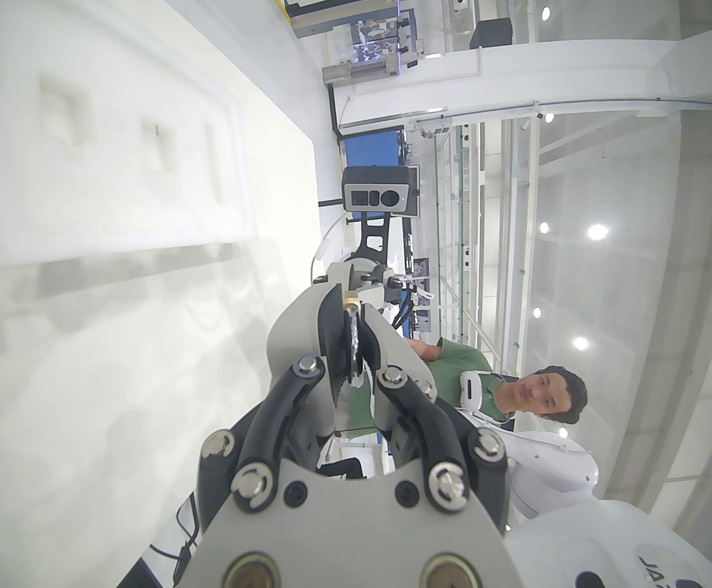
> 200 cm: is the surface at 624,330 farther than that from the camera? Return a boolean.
True
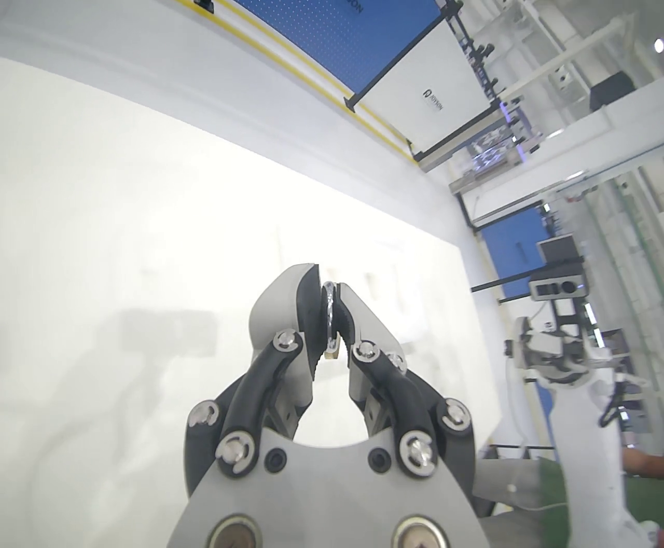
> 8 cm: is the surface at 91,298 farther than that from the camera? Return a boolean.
True
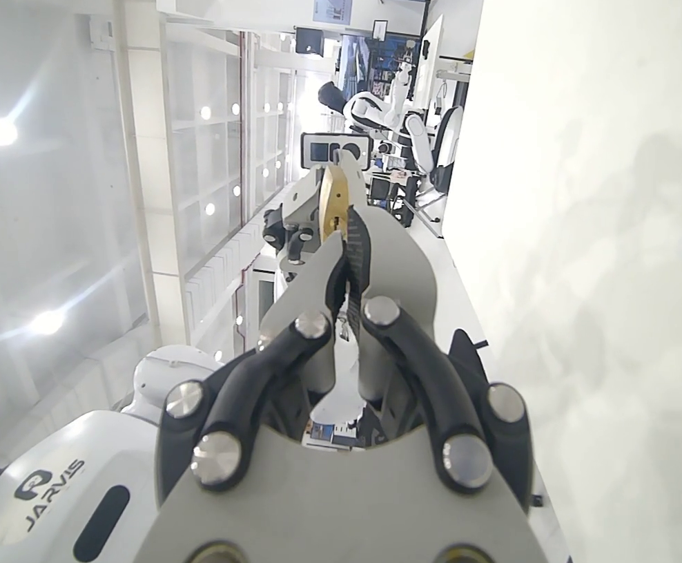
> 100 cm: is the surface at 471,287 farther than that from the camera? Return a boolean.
False
